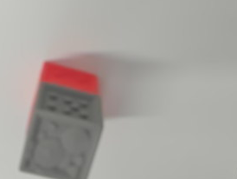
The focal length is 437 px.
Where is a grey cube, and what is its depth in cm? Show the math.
Position in the image: (60, 138)
Opposite edges: (53, 177), (74, 90)
Span in the image = sqrt((74 - 53)**2 + (177 - 90)**2) = 89 px
Actual span ~ 7.3 cm
Distance from the camera = focal length * actual span / span in the image = 437 * 7.3 / 89 = 35.8 cm
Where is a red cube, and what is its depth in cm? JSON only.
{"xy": [71, 77], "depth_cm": 40.6}
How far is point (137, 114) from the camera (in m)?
0.437
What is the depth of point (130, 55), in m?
0.416
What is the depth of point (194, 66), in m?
0.418
